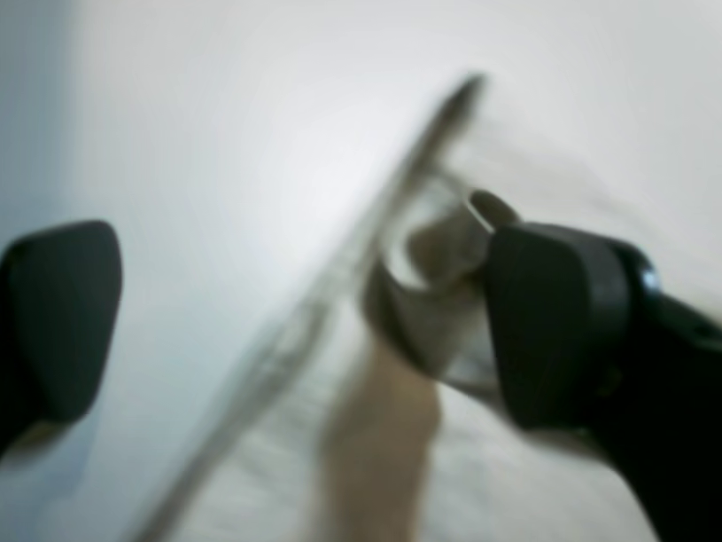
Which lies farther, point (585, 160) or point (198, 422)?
point (585, 160)

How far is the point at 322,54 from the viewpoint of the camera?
0.153m

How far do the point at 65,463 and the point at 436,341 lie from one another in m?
0.091

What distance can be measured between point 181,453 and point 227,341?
0.095ft

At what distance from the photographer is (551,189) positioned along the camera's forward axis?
0.579 feet

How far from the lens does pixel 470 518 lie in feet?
0.416

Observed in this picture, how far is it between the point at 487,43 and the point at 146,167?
129 millimetres

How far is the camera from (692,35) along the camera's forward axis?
0.751 feet

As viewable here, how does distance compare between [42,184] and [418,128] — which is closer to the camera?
[42,184]

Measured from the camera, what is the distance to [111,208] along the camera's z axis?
11.8 centimetres

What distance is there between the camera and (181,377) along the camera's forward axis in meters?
0.115

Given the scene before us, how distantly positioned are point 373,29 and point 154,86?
0.075 m

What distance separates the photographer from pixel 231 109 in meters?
0.137

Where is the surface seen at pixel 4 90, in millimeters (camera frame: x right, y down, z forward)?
(-91, -46, 114)

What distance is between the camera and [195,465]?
0.111 metres

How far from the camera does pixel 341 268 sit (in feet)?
0.449

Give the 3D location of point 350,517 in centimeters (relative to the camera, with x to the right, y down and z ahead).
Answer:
(-0.3, 5.5, 10.6)

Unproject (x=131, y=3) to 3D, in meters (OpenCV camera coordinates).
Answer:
(-0.065, -0.076, 0.132)

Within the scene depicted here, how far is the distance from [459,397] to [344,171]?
7.2cm

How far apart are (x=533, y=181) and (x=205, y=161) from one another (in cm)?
11.1
